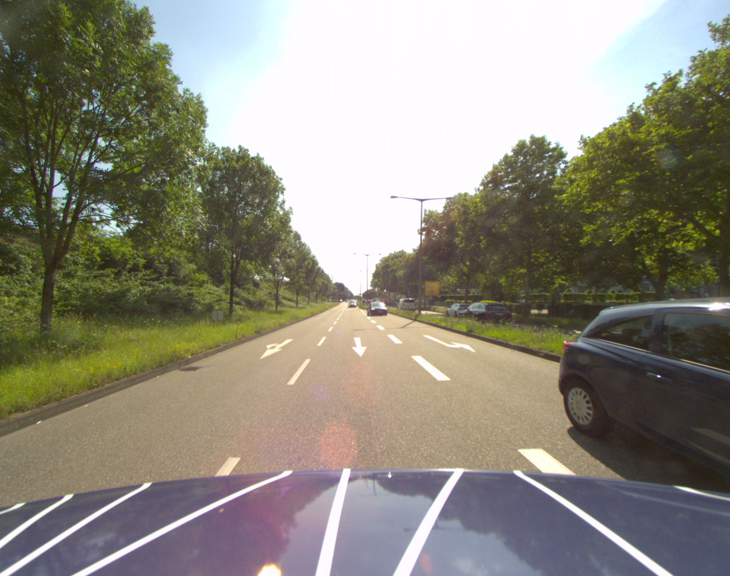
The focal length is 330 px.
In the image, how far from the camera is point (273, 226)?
21322mm

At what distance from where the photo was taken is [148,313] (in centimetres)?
1760

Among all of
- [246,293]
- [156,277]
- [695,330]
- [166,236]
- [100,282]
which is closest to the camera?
[695,330]

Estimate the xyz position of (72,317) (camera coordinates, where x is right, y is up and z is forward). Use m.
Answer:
(-12.21, -1.23, 13.11)

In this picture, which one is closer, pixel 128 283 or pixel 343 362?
pixel 343 362

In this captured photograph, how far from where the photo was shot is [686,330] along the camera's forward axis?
9.21 ft

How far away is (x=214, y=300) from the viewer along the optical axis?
25443 mm

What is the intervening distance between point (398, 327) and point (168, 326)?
1227 centimetres

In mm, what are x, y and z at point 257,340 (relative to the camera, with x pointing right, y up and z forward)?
(-4955, -2405, 14761)

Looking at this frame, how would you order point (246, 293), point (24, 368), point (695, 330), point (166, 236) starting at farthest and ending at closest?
1. point (246, 293)
2. point (166, 236)
3. point (24, 368)
4. point (695, 330)

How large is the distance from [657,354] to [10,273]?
68.8 feet

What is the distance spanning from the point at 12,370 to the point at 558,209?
107 ft

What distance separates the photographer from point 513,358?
30.3 ft

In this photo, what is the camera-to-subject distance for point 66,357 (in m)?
7.57

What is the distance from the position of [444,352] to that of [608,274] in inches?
1005

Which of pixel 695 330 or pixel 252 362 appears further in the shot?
pixel 252 362

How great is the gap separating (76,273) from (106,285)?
144 cm

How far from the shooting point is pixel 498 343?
11100 mm

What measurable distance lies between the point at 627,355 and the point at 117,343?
1282 centimetres

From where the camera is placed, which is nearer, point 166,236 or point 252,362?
point 252,362

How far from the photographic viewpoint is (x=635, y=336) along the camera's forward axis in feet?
10.5

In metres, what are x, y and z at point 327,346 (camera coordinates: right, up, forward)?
(-1.50, -2.25, 12.60)

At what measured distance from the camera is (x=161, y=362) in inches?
300
